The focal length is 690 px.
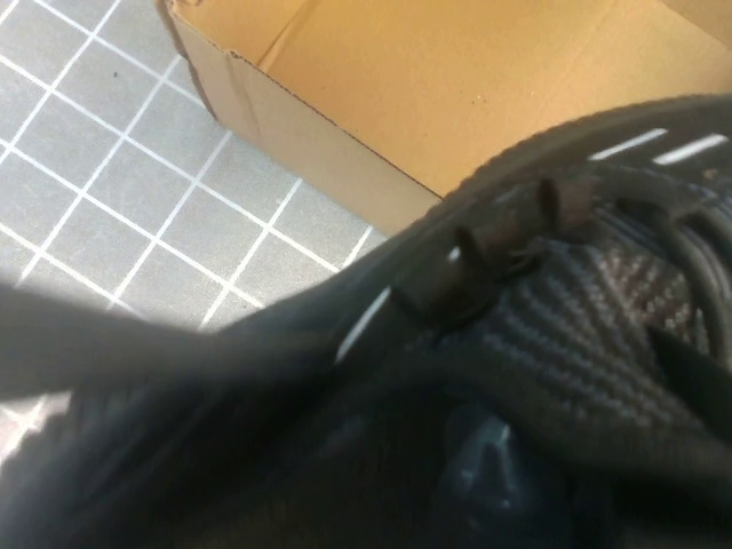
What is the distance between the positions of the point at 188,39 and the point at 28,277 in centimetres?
18.1

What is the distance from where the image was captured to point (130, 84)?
395 mm

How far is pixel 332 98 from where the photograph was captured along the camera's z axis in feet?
1.25

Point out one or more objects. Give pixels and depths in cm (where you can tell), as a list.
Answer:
- box [378,69]: 38.5 cm
- shoe [572,321]

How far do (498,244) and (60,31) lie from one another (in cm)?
37.7

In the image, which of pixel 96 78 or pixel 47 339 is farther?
pixel 96 78

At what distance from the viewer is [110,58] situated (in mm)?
397

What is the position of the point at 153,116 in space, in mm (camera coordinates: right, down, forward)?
(-115, -95, 393)

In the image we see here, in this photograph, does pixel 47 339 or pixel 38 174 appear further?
pixel 38 174

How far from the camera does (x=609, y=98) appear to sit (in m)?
0.39

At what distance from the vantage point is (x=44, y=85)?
0.39 meters

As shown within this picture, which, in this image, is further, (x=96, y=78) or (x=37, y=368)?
(x=96, y=78)

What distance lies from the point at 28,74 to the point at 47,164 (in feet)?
0.18

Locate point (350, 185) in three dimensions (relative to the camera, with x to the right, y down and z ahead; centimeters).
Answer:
(-0.3, -4.7, 33.2)

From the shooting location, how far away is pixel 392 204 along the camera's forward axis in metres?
0.31

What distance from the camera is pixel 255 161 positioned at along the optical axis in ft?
1.28

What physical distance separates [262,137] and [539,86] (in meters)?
0.16

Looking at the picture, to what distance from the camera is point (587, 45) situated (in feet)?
1.28
